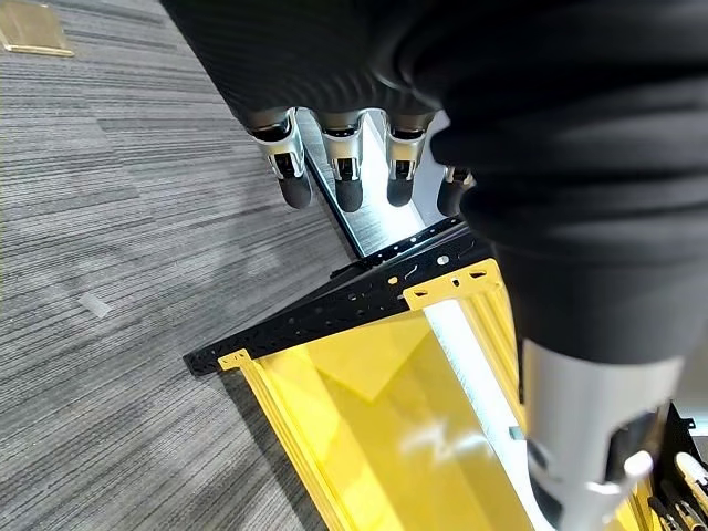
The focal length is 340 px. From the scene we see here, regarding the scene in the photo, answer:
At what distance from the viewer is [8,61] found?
60.0 centimetres

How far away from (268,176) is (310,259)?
0.264m

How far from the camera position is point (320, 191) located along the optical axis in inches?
45.45

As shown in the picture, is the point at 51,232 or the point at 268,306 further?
the point at 268,306

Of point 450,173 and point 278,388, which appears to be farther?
point 278,388

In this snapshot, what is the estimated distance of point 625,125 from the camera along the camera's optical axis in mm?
42

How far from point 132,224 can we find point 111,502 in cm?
47.3

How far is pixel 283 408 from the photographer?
0.513m

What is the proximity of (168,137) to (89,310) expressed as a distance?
43.8cm

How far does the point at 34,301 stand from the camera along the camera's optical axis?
52.4 centimetres

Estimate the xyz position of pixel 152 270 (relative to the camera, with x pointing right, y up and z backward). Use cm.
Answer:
(-40.1, 3.0, -66.7)

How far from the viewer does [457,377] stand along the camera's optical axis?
954 millimetres

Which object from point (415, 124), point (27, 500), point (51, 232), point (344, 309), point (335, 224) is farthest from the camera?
point (335, 224)

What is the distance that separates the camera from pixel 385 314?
1.151 feet

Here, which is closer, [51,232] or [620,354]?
[620,354]

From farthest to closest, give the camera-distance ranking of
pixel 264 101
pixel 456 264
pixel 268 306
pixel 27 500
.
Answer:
1. pixel 268 306
2. pixel 27 500
3. pixel 456 264
4. pixel 264 101

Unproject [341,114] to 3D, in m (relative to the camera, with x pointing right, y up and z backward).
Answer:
(-0.008, 0.066, -0.133)

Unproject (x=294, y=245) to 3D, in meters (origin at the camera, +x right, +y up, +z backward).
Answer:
(-0.188, 0.116, -0.976)

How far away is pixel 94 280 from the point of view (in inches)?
23.33

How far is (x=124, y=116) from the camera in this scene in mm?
733

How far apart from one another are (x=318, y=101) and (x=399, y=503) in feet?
2.270

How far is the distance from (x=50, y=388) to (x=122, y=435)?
122 mm

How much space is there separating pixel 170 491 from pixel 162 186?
588 millimetres
